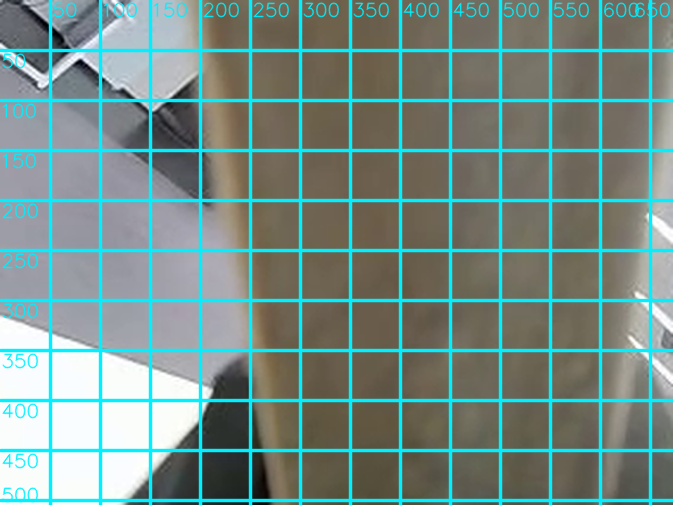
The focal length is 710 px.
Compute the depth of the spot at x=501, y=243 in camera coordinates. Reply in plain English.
It's roughly 0.045 metres from the lens.
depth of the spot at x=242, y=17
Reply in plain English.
About 0.041 metres from the camera.
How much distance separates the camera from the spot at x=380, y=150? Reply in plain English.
Roughly 0.043 metres from the viewpoint.
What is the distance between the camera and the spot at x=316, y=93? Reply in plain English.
It's roughly 0.042 metres from the lens.
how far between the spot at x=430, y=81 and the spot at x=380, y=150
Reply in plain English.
~0.005 metres
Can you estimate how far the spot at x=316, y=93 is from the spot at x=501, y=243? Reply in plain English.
~0.015 metres
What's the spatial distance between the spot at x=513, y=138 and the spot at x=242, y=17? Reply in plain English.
They're about 0.017 metres apart.
